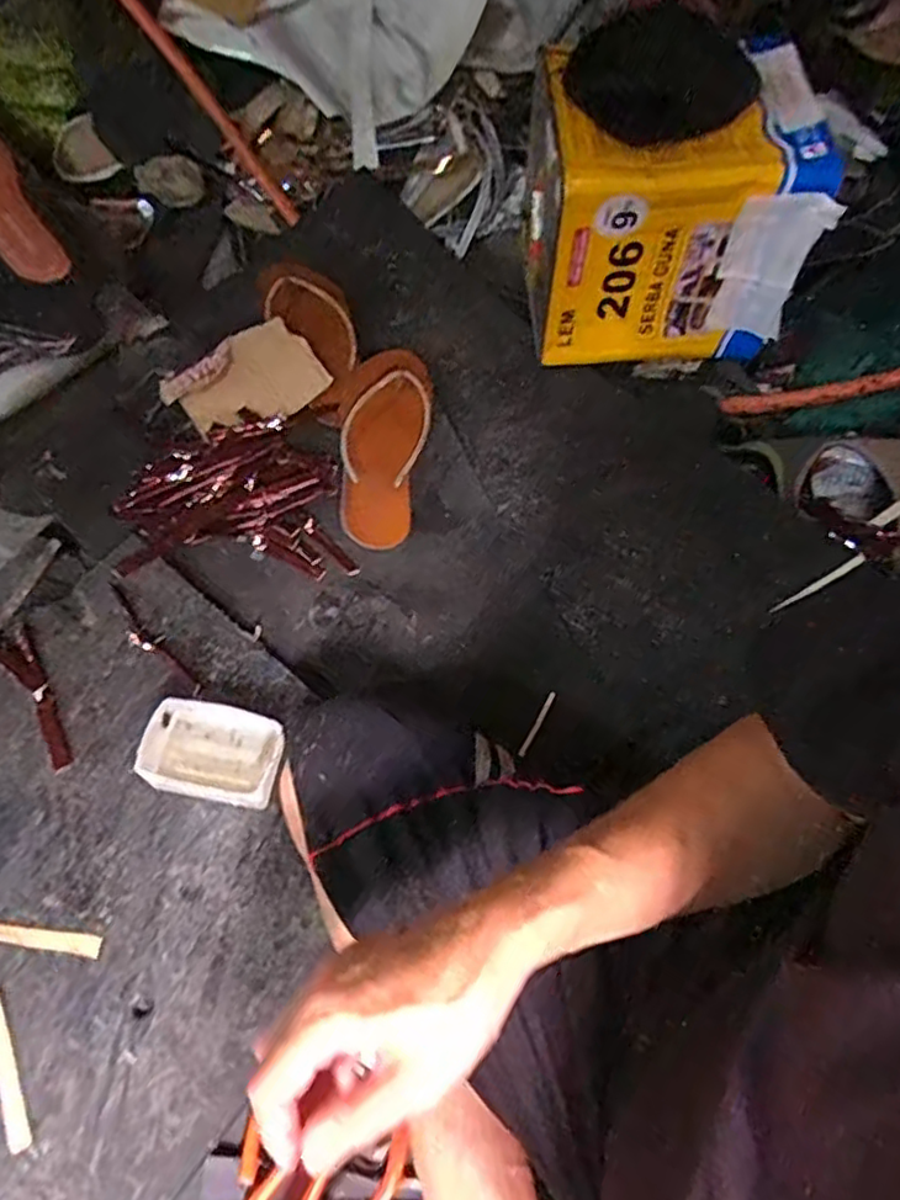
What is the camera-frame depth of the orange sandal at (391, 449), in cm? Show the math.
Edge pixels: (385, 351), (385, 550)
Physical span across the view ~ 21.1 cm
Span in pixels = 550 - 351 = 199 px
Focal length ~ 720 px
Distance from the camera = focal length * physical span / span in pixels = 720 * 21.1 / 199 = 76.3 cm
